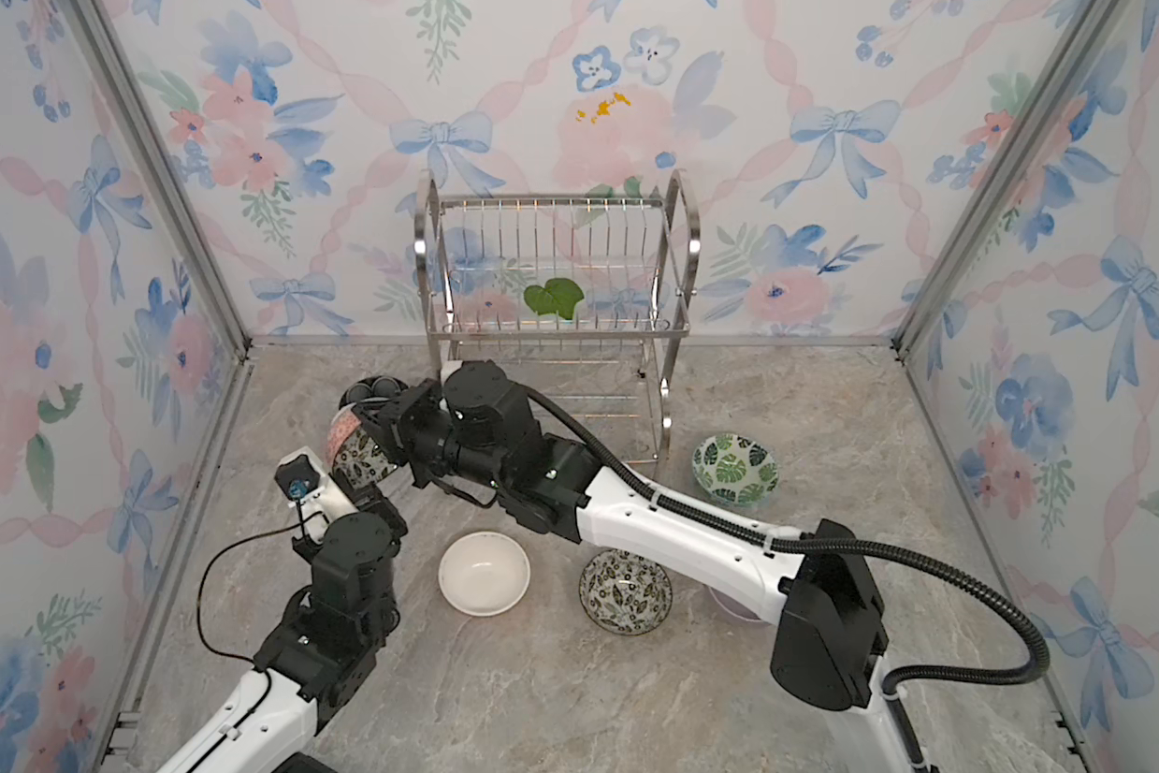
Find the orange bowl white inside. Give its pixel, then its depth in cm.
(485, 573), 93.1 cm
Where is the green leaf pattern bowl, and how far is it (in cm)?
(732, 467), 105.4 cm
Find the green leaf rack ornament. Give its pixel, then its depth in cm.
(558, 294), 90.3 cm
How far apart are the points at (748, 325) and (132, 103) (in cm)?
100.3
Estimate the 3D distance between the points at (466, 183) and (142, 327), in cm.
50.4
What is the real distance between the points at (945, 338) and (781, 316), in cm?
26.5
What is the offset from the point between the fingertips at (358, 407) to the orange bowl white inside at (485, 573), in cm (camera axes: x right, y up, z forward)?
12.4, -21.9, 17.7
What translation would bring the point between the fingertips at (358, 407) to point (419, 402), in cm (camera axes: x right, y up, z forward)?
7.8, 0.4, -7.6
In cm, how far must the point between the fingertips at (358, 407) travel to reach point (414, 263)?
17.8
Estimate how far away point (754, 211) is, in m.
1.07
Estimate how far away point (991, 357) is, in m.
1.05
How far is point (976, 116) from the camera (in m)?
0.96
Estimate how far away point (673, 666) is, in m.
0.88
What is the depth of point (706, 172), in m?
1.02
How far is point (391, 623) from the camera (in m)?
0.65
